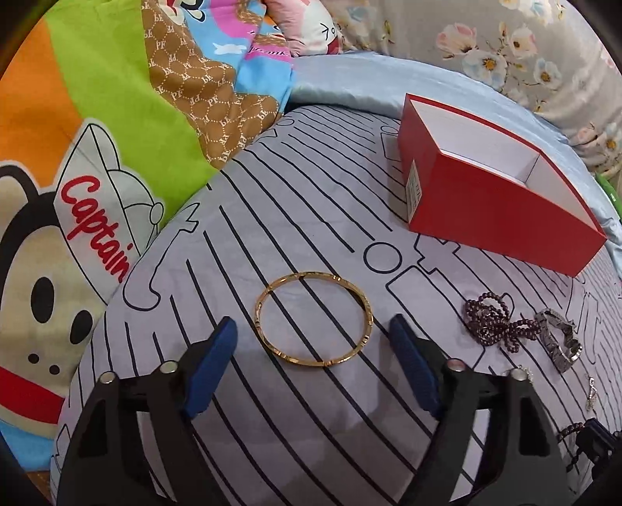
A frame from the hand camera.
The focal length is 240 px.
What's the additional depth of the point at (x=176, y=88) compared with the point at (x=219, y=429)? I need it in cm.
11.7 cm
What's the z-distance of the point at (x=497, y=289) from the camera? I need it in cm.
13.4 cm
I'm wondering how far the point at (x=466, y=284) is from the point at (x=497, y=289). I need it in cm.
3.0 cm
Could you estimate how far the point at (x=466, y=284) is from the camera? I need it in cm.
13.7 cm
